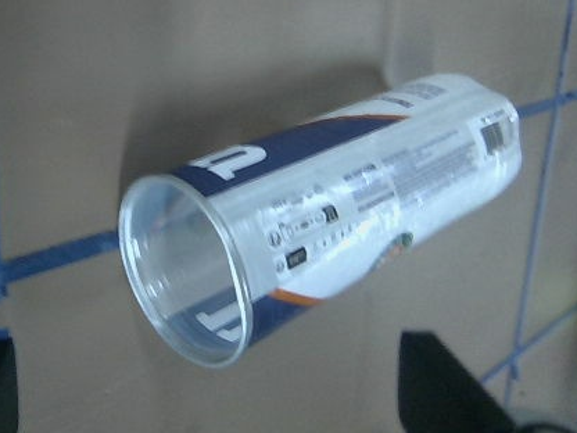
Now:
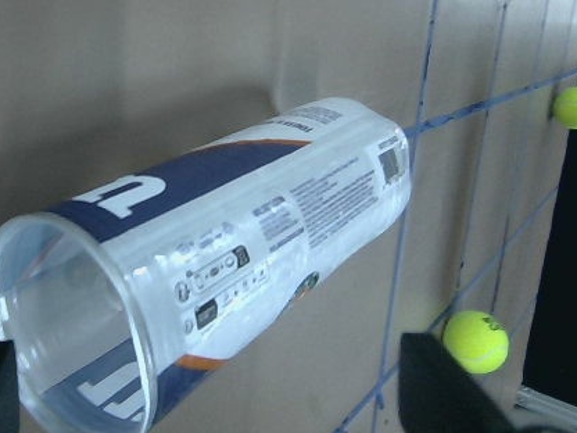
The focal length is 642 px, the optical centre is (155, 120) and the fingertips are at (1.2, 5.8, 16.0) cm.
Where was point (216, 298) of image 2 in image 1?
[305, 246]
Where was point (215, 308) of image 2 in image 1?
[305, 254]
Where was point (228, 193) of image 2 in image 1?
[322, 161]
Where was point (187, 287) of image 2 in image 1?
[279, 236]
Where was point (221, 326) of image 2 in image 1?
[310, 270]
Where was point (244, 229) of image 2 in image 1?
[335, 191]
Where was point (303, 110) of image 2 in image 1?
[409, 86]
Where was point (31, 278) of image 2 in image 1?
[159, 227]
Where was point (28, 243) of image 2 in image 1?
[155, 199]
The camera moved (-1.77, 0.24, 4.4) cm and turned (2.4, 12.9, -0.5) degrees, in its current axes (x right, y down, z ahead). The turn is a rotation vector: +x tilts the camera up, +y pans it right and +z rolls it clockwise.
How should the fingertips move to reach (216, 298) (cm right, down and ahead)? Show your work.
Same point in image 1: (305, 246)
Lens distortion: small
Corrected for the turn = (305, 246) rotated by (-2.4, -12.9, 0.5) degrees = (157, 271)
Parallax in x = 157 - 216 = -59 px
Pixels from centre = 157 - 155 = 2 px
Depth = (focal length * move right - pixels from centre * move ahead) / parallax = (642 * (-1.77) - 2 * 4.4) / (-59) = (-1136.34 - 8.8) / (-59) = -1145.14 / (-59) = 19.4 cm
Right of the camera = (x - centre x) * depth / focal length = (216 - 155) * 19.4 / 642 = 1.8 cm
Down from the camera = (y - centre y) * depth / focal length = (298 - 120) * 19.4 / 642 = 5.4 cm
From the fingertips = (right, down, depth) - fingertips = (1.8, 5.4, 19.4) - (1.2, 5.8, 16.0) = (0.6, -0.4, 3.4) cm
Between the fingers? no
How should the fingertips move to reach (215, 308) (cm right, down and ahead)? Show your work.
Same point in image 1: (305, 254)
Lens distortion: small
Corrected for the turn = (305, 254) rotated by (-2.4, -12.9, 0.5) degrees = (157, 279)
Parallax in x = 157 - 215 = -58 px
Pixels from centre = 157 - 155 = 2 px
Depth = (focal length * move right - pixels from centre * move ahead) / parallax = (642 * (-1.77) - 2 * 4.4) / (-58) = (-1136.34 - 8.8) / (-58) = -1145.14 / (-58) = 19.7 cm
Right of the camera = (x - centre x) * depth / focal length = (215 - 155) * 19.7 / 642 = 1.8 cm
Down from the camera = (y - centre y) * depth / focal length = (308 - 120) * 19.7 / 642 = 5.8 cm
From the fingertips = (right, down, depth) - fingertips = (1.8, 5.8, 19.7) - (1.2, 5.8, 16.0) = (0.6, 0.0, 3.7) cm
Between the fingers? no
